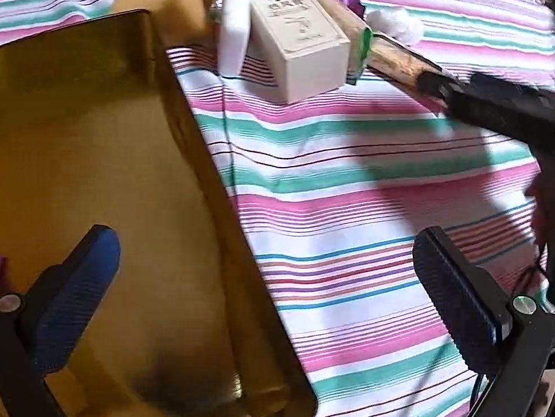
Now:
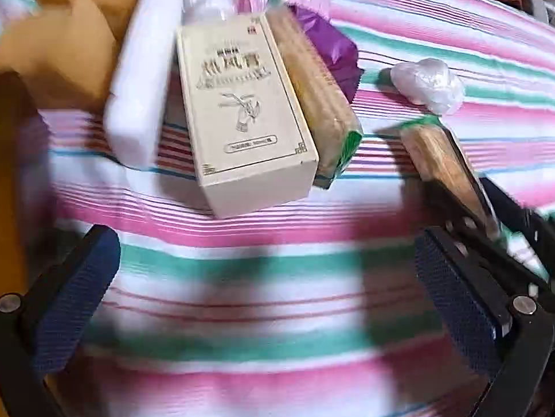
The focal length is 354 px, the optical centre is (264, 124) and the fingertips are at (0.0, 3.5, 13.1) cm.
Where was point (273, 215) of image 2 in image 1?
[323, 98]
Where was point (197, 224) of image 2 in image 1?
[275, 108]
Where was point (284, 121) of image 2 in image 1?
[326, 27]
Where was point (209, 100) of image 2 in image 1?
[278, 21]
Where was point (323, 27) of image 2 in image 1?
out of view
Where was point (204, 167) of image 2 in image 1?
[285, 50]
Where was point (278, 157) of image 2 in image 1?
[327, 41]
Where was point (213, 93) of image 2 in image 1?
[280, 18]
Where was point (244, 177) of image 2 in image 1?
[309, 53]
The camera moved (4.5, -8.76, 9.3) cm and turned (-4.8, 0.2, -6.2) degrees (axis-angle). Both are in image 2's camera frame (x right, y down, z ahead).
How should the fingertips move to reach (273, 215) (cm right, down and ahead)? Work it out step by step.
Same point in image 1: (323, 98)
Lens distortion: small
Corrected for the turn = (323, 98) rotated by (4.8, -0.2, 6.2) degrees = (326, 75)
Disparity in y = 75 - 215 = -140 px
Pixels from centre = 75 - 124 = -49 px
Depth = (focal length * move down - pixels from centre * move ahead) / disparity = (354 * (-8.76) - (-49) * 9.3) / (-140) = (-3101.04 - (-455.7)) / (-140) = -2645.34 / (-140) = 18.9 cm
Right of the camera = (x - centre x) * depth / focal length = (273 - 264) * 18.9 / 354 = 0.5 cm
Down from the camera = (y - centre y) * depth / focal length = (215 - 124) * 18.9 / 354 = 4.9 cm
From the fingertips = (right, down, depth) - fingertips = (0.5, 4.9, 18.9) - (0.0, 3.5, 13.1) = (0.5, 1.4, 5.8) cm
Is that point where the fingertips would close? no
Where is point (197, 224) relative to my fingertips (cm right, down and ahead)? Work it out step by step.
Same point in image 1: (275, 108)
Lens distortion: small
Corrected for the turn = (275, 108) rotated by (4.8, -0.2, 6.2) degrees = (277, 79)
Disparity in y = 79 - 224 = -145 px
Pixels from centre = 79 - 124 = -45 px
Depth = (focal length * move down - pixels from centre * move ahead) / disparity = (354 * (-8.76) - (-45) * 9.3) / (-145) = (-3101.04 - (-418.5)) / (-145) = -2682.54 / (-145) = 18.5 cm
Right of the camera ~ -3.7 cm
Down from the camera ~ 5.4 cm
From the fingertips = (right, down, depth) - fingertips = (-3.7, 5.4, 18.5) - (0.0, 3.5, 13.1) = (-3.7, 1.9, 5.4) cm
Is that point where the fingertips would close? no
